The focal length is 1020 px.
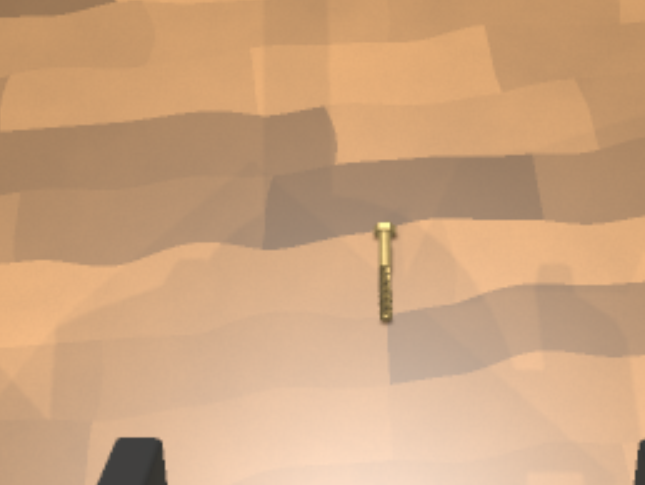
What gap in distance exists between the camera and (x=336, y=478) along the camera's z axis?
0.216 metres

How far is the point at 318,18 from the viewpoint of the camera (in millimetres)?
275

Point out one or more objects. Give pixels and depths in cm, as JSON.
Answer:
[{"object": "bolt", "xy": [386, 268], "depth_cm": 23.4}]

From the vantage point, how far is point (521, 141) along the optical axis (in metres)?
0.251

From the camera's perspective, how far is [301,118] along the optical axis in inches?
10.24
